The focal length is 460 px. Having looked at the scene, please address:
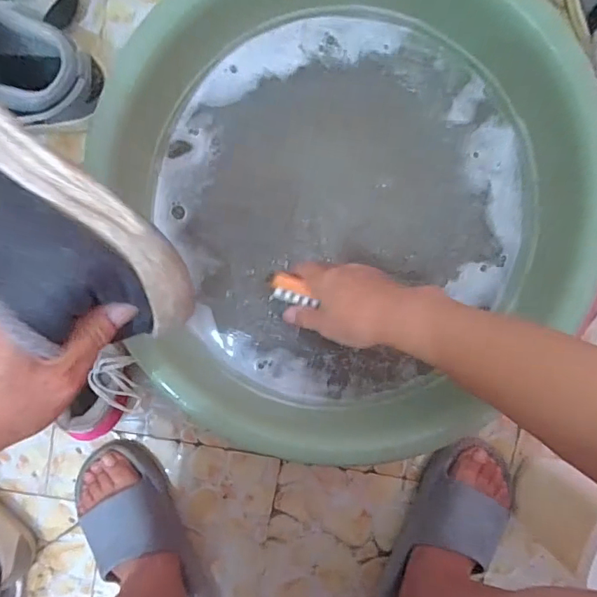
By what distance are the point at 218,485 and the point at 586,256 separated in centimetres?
48.0

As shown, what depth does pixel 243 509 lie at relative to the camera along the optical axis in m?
0.589

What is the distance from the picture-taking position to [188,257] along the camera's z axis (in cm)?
48.1

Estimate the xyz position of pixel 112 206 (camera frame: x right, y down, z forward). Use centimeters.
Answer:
(-10.2, -4.9, 25.2)

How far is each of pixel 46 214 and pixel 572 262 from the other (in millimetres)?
424

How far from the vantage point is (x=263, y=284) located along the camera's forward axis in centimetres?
48.4

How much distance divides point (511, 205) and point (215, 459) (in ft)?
1.479

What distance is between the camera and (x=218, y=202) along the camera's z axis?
479 mm

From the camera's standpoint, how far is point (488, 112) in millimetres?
481

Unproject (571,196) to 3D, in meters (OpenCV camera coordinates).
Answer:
(0.243, -0.089, 0.435)

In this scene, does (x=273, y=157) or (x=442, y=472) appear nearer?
(x=273, y=157)

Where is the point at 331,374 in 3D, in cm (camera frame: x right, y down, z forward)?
(3.4, 8.2, 48.4)

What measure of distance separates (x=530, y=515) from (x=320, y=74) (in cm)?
54.7

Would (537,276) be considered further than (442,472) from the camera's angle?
No

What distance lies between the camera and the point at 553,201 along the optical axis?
45.1 centimetres

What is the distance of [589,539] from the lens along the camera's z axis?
1.470 ft

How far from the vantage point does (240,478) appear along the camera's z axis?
1.916ft

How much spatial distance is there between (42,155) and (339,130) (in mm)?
298

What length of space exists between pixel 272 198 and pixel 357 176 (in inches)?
3.47

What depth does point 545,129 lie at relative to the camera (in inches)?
17.72

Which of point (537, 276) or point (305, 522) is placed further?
point (305, 522)
